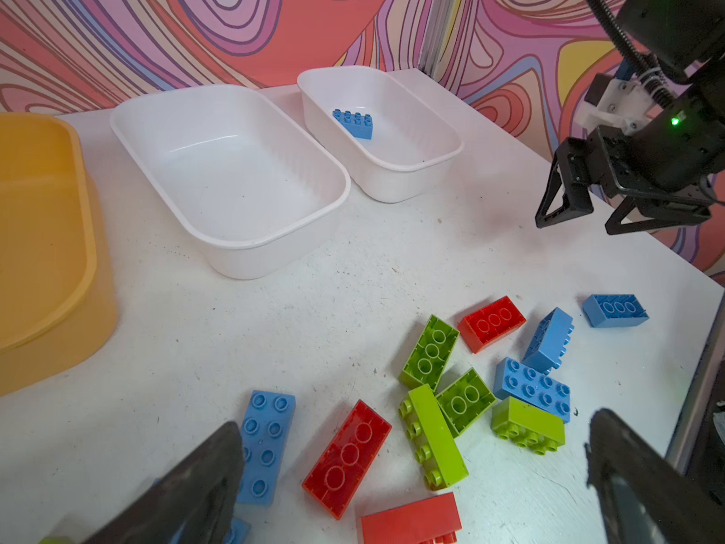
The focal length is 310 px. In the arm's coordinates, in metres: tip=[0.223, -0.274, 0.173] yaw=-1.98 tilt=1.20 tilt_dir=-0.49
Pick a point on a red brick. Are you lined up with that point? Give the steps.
Red brick: at (348, 459)
Going straight down, the gripper lands at: (339, 502)
Offset right in the picture ~ 0.004 m
Offset up in the picture ~ 0.024 m
Picture right, in the arm's axes = (cos(yaw), sin(yaw)) = (cos(-1.98), sin(-1.98)) = (-0.398, -0.917)
Picture up, in the arm's axes = (-sin(yaw), cos(yaw)) = (0.917, -0.398)
Move = offset right * picture right + offset up * picture up = 0.004 * (-0.398, -0.917) + 0.024 * (0.917, -0.398) = (0.020, -0.013) m
New position = tip + move = (0.223, -0.274) + (0.020, -0.013) = (0.243, -0.287) m
Length of the move = sqrt(0.020**2 + (-0.013)**2) = 0.024 m
Lined up (within 0.02 m)? 0.024 >= 0.02, so no
